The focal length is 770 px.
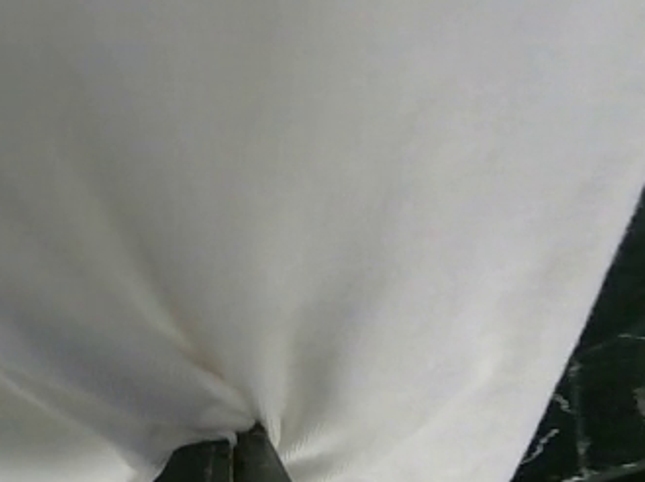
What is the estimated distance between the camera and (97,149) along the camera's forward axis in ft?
0.317

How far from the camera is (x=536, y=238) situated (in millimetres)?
123

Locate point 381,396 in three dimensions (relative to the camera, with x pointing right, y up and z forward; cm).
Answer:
(1.1, -2.9, 14.2)

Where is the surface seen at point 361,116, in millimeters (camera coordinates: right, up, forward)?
(5, 15, 100)

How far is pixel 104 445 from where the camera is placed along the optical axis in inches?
5.56

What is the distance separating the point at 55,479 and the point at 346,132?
0.097 m

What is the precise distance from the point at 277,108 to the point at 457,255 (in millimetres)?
41

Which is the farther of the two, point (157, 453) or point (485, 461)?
point (485, 461)

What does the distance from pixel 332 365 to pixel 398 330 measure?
1.3 cm

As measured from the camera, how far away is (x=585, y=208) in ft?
0.396

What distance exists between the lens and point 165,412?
0.446ft

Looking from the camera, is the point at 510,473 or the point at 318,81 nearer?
the point at 318,81

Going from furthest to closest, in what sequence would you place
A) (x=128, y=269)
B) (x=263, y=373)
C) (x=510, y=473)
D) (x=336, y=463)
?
(x=510, y=473)
(x=336, y=463)
(x=263, y=373)
(x=128, y=269)

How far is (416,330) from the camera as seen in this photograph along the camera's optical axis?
0.430ft

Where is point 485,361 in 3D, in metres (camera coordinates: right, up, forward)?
(0.030, -0.023, 0.144)

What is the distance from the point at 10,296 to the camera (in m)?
0.111

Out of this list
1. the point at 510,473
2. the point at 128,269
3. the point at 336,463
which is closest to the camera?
the point at 128,269

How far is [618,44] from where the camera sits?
3.89 inches

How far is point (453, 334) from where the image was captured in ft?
0.442

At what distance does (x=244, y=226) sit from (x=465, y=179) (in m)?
0.032

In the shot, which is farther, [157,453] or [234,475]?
[157,453]

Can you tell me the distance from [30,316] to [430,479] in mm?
100

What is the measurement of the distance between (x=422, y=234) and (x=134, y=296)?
4.5 cm
